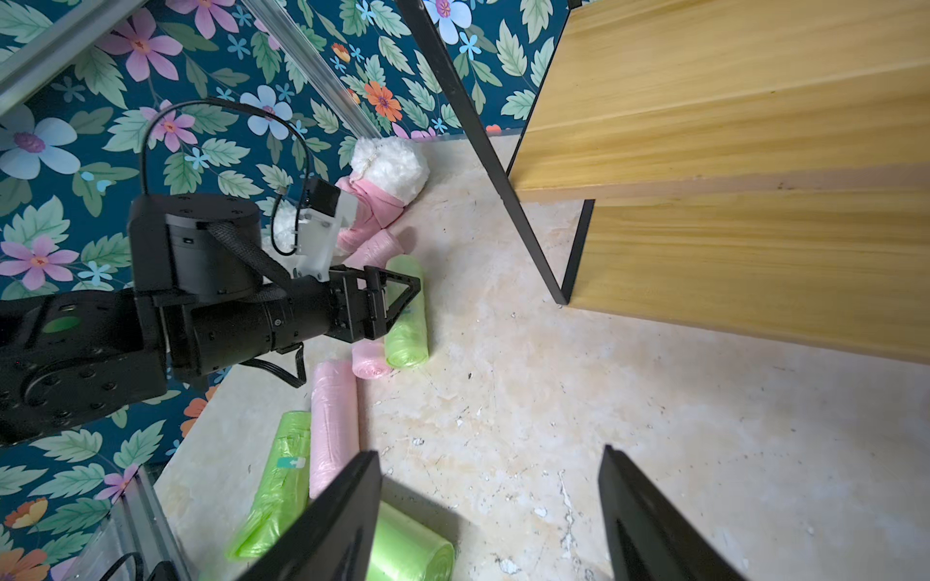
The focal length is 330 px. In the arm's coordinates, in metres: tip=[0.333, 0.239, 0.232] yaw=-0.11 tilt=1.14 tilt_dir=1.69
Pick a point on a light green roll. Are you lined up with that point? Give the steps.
Light green roll: pixel (411, 555)
Going straight down, the gripper lands at: (606, 512)
Offset right in the picture ≈ -0.147 m
Offset up in the picture ≈ -0.027 m
Picture right, in the arm's axes = (cos(yaw), sin(yaw)) = (cos(-0.11), sin(-0.11)) = (0.994, -0.110)
Picture up, in the arm's axes = (-sin(yaw), cos(yaw)) = (0.110, 0.994)
Move = offset right × picture right + offset up × picture up = -0.147 × (0.994, -0.110) + (-0.027) × (0.110, 0.994) = (-0.149, -0.011) m
Target = tip + move = (0.333, 0.239) + (-0.149, -0.011) = (0.184, 0.228) m
Length of the move = √((-0.149)² + (-0.011)²) = 0.149 m
Lined up (within 0.02 m)? 0.149 ≥ 0.02, so no
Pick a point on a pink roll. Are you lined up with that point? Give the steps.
Pink roll: pixel (334, 400)
Going straight down, the gripper lands at: (606, 512)
Offset right in the picture ≈ -0.273 m
Offset up in the picture ≈ 0.101 m
Picture right, in the arm's axes = (cos(yaw), sin(yaw)) = (cos(-0.11), sin(-0.11)) = (0.994, -0.110)
Picture up, in the arm's axes = (-sin(yaw), cos(yaw)) = (0.110, 0.994)
Move = offset right × picture right + offset up × picture up = -0.273 × (0.994, -0.110) + 0.101 × (0.110, 0.994) = (-0.260, 0.130) m
Target = tip + move = (0.333, 0.239) + (-0.260, 0.130) = (0.073, 0.369) m
Length of the move = √((-0.260)² + 0.130²) = 0.291 m
Lined up (within 0.02 m)? 0.291 ≥ 0.02, so no
